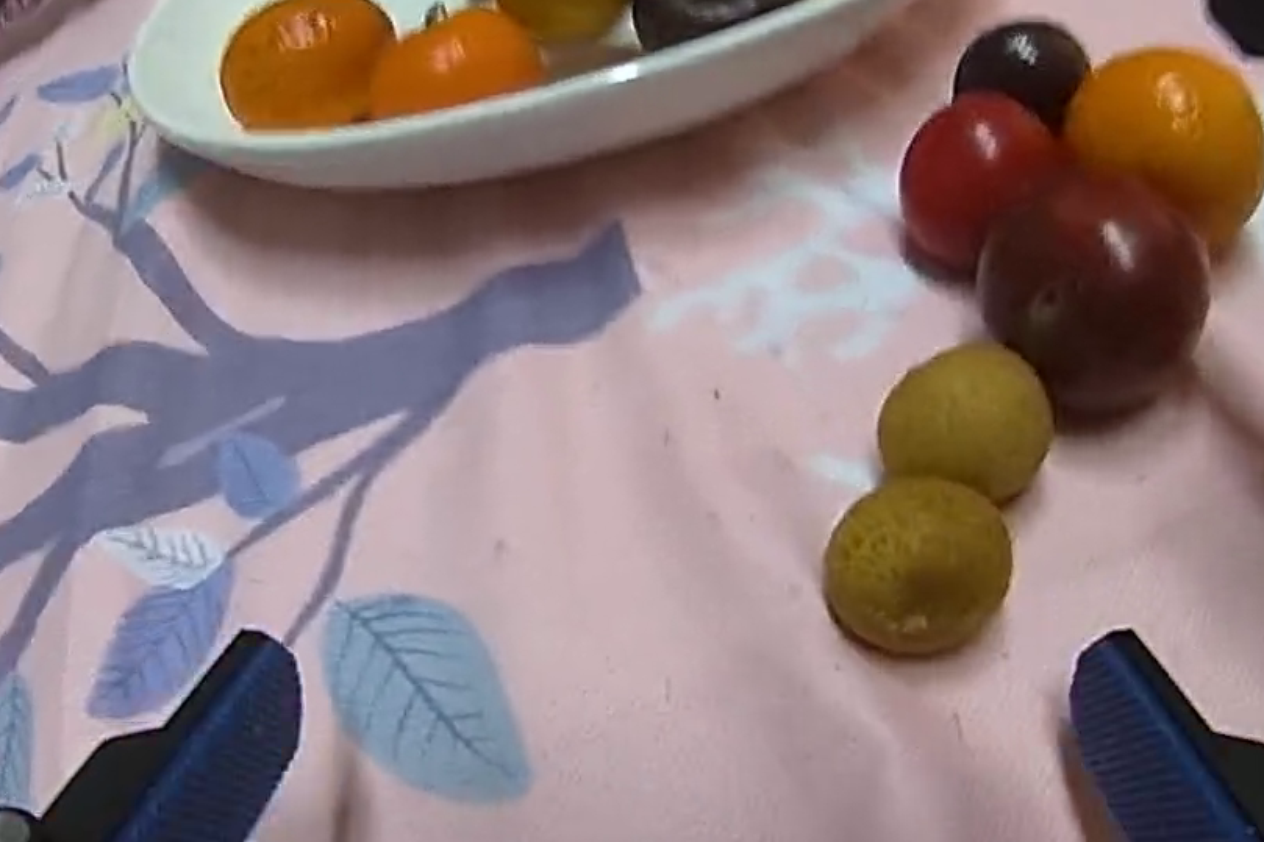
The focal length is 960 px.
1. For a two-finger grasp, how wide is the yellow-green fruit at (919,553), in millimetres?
25 mm
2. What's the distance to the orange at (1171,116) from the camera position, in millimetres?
146 mm
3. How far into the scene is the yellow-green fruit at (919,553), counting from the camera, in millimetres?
118 mm
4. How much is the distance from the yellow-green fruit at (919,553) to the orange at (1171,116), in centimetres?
9.0 cm
